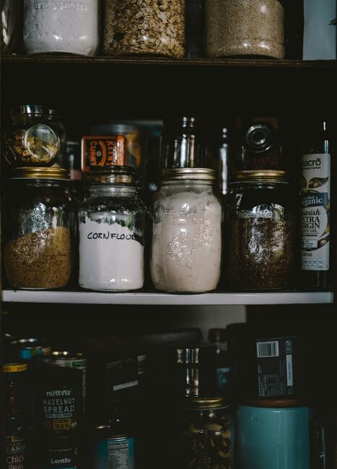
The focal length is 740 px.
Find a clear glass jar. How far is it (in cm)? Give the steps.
Pixel: (37, 229)
Endpoints: (37, 288), (39, 169)
Apparent size = √((39 − 37)² + (288 − 169)²) = 119 px
Actual size ≈ 17.0 cm
Distance = focal length × actual size ÷ apparent size = 740 × 17.0 ÷ 119 = 105.7 cm
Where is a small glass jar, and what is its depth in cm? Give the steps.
Pixel: (186, 231)
Endpoints: (185, 292), (187, 168)
Apparent size = √((187 − 185)² + (292 − 168)²) = 124 px
Actual size ≈ 17.5 cm
Distance = focal length × actual size ÷ apparent size = 740 × 17.5 ÷ 124 = 104.4 cm
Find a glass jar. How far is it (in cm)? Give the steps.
Pixel: (112, 231)
Endpoints: (110, 290), (112, 167)
Apparent size = √((112 − 110)² + (290 − 167)²) = 123 px
Actual size ≈ 17.4 cm
Distance = focal length × actual size ÷ apparent size = 740 × 17.4 ÷ 123 = 104.7 cm
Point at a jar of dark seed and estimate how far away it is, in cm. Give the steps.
Pixel: (258, 231)
Endpoints: (257, 289), (260, 171)
Apparent size = √((260 − 257)² + (289 − 171)²) = 118 px
Actual size ≈ 16.9 cm
Distance = focal length × actual size ÷ apparent size = 740 × 16.9 ÷ 118 = 106.0 cm
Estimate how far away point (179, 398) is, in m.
1.081
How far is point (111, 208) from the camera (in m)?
1.055
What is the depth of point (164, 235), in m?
1.049
